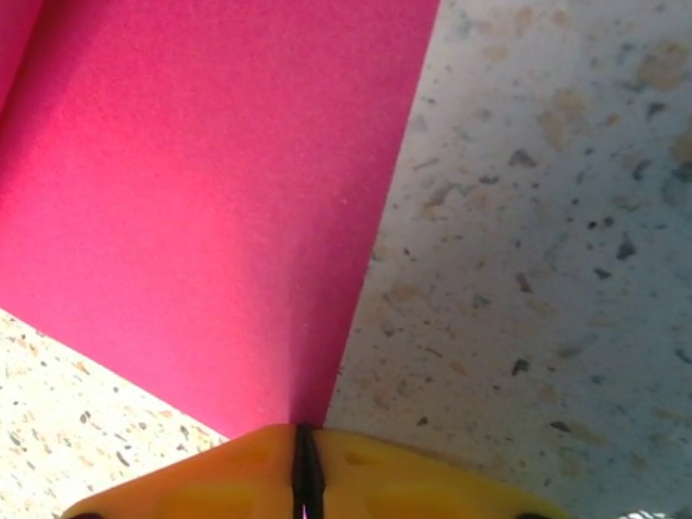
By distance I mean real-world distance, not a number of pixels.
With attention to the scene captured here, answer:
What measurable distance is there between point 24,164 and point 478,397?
79 millimetres

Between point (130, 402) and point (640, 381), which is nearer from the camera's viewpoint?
point (640, 381)

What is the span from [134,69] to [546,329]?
6.1 centimetres

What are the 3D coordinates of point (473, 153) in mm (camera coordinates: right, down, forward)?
(13, -11, 62)

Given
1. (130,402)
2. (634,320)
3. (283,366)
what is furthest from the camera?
(130,402)

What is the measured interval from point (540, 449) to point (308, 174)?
45 mm

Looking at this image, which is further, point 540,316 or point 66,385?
point 66,385

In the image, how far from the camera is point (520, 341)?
2.75 inches

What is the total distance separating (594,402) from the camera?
0.069m

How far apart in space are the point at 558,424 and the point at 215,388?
5.3cm

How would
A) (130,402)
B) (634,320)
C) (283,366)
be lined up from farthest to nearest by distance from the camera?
(130,402) → (283,366) → (634,320)

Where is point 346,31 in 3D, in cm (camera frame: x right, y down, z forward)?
(0.0, -2.4, 6.1)

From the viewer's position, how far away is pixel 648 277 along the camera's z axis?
0.061m

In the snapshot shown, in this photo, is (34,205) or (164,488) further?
(34,205)

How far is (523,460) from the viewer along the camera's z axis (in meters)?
0.077

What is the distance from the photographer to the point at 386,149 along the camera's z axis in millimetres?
66

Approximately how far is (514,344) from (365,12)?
0.134ft

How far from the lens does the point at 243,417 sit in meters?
0.096

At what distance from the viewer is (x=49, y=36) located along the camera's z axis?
0.079 metres

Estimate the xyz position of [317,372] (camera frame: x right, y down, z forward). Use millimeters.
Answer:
(-4, 16, 85)

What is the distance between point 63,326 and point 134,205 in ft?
0.123

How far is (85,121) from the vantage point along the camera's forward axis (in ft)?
0.270

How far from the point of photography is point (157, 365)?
0.328 feet
